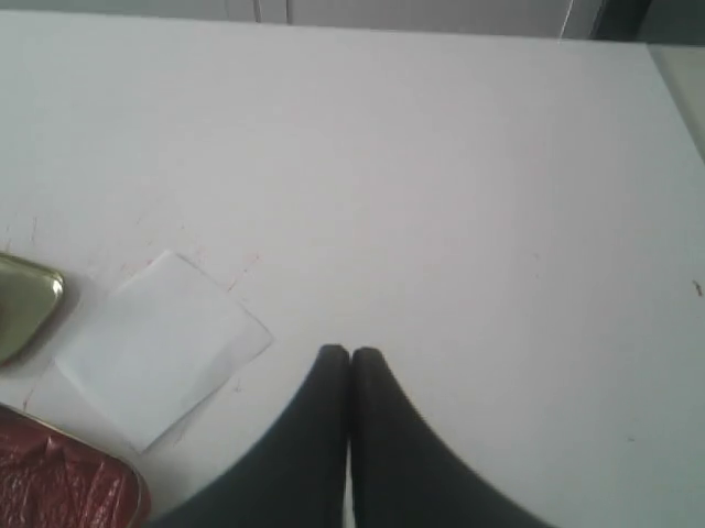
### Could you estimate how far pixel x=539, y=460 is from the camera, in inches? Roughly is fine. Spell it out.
thirteen inches

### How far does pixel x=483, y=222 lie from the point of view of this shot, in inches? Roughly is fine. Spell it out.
seventeen inches

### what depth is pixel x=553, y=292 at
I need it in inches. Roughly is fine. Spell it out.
fifteen inches

